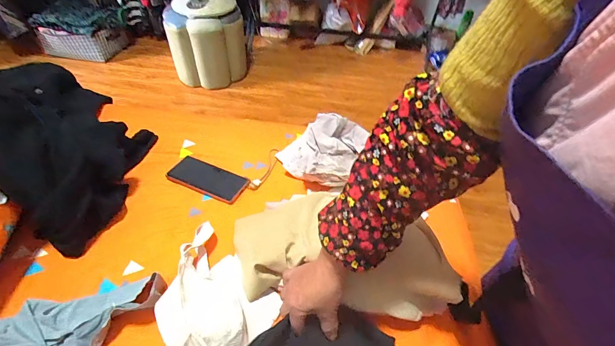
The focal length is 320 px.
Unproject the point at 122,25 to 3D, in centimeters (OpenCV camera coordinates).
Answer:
(-106.9, -85.1, 183.7)

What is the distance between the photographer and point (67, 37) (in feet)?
5.468

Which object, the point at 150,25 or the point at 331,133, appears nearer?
the point at 331,133

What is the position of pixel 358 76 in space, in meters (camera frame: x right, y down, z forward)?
(0.302, -0.569, 1.883)

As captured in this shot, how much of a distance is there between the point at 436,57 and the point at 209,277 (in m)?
1.913

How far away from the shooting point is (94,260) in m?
0.524

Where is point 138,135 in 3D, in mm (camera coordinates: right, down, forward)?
(-376, -83, 709)

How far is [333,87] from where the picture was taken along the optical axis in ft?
5.802

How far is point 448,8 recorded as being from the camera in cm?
169.7

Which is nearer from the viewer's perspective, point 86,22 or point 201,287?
point 201,287

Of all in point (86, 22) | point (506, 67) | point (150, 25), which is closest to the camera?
point (506, 67)

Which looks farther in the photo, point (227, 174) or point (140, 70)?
point (140, 70)

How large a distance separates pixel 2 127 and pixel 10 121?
25 millimetres

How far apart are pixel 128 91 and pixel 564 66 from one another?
183.3cm

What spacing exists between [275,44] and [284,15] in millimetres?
174

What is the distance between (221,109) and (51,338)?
126.1 cm

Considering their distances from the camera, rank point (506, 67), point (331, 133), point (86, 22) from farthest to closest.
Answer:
point (86, 22) → point (331, 133) → point (506, 67)

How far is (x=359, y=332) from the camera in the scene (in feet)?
1.471

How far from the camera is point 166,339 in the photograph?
411 mm

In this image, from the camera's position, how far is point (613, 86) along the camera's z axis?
0.155 meters

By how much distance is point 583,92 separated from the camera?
0.170 metres

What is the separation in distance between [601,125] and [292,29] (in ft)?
6.730

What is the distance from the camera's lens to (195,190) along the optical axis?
0.636m
